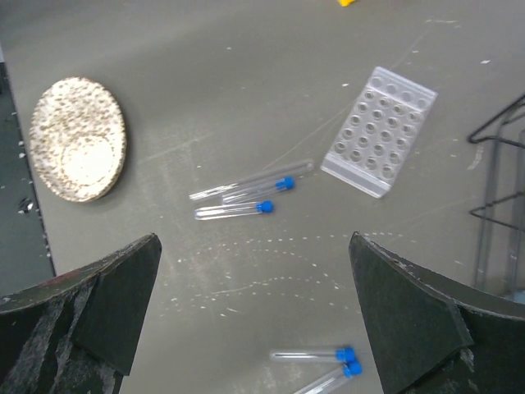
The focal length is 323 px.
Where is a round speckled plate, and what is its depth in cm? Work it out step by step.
Position in the image: (78, 137)
Edge pixels: (29, 139), (127, 139)
Apparent size = 127 − 29 = 98 px
Physical size ≈ 12.1 cm
Distance from the camera = focal length × physical size / apparent size = 323 × 12.1 / 98 = 39.9 cm
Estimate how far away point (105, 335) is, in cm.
9.7
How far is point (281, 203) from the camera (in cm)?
37.0
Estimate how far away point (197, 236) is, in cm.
36.3
